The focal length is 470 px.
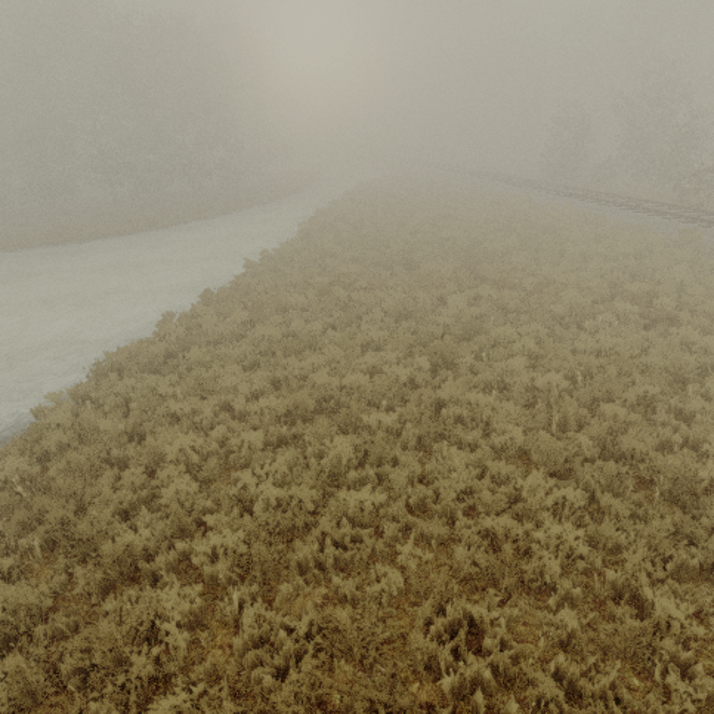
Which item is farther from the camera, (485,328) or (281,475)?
(485,328)

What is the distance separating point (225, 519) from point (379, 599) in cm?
246

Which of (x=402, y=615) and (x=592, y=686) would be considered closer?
(x=592, y=686)

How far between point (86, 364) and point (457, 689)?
12290 millimetres

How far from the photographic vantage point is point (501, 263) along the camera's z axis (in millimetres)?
16043

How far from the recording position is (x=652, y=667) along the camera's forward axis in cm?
457

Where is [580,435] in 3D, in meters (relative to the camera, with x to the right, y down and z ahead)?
(3.61, 1.26, 7.49)

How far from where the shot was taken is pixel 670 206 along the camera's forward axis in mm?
22455

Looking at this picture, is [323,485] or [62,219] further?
[62,219]

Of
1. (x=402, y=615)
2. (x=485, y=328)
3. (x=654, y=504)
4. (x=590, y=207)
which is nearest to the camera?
(x=402, y=615)

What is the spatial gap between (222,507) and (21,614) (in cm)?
243

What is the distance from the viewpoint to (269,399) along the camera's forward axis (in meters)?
8.95

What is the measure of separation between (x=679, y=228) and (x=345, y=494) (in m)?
19.8

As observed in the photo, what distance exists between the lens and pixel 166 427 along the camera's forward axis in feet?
30.0

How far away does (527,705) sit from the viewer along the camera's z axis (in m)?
4.38

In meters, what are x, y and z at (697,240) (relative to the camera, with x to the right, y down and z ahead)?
(12.66, -4.34, 17.01)

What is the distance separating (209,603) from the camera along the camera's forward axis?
588 cm

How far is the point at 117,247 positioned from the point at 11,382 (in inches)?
692

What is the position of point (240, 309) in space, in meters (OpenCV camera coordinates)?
(-3.46, -1.42, 14.28)

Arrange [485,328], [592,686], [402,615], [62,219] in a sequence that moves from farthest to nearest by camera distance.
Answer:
[62,219]
[485,328]
[402,615]
[592,686]

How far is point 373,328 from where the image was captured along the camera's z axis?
12.1 m
